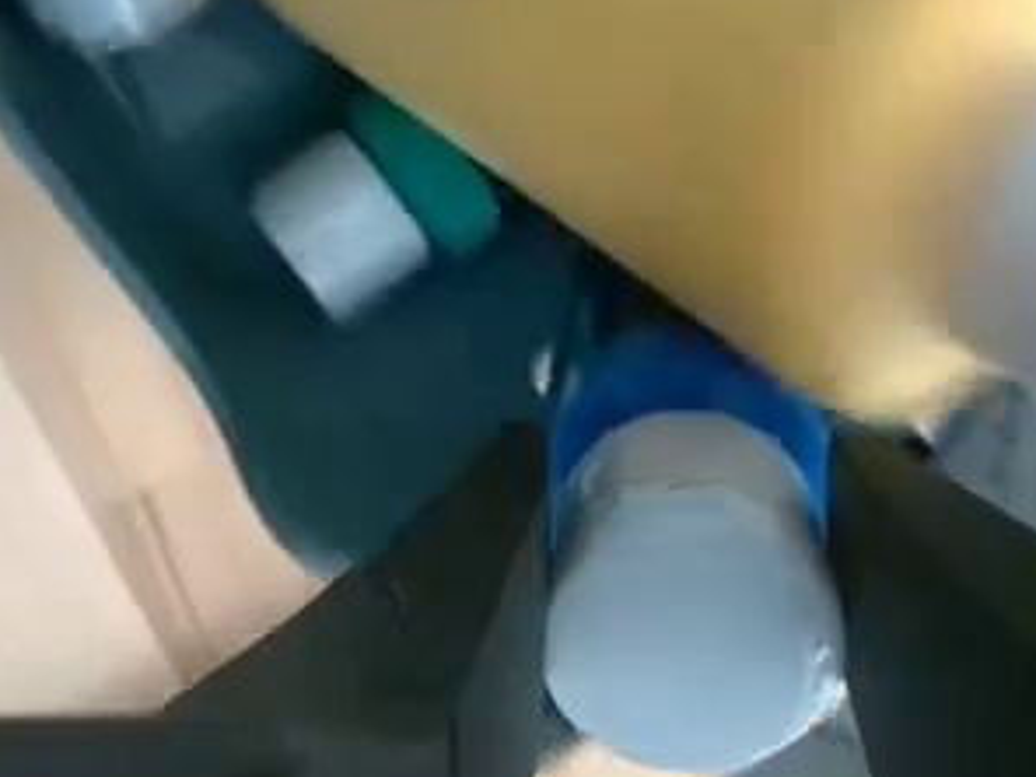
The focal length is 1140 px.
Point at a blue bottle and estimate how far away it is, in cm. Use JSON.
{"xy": [684, 561], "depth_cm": 9.0}
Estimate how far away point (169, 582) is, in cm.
24.6
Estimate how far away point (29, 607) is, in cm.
22.9
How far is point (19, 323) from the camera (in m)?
0.200
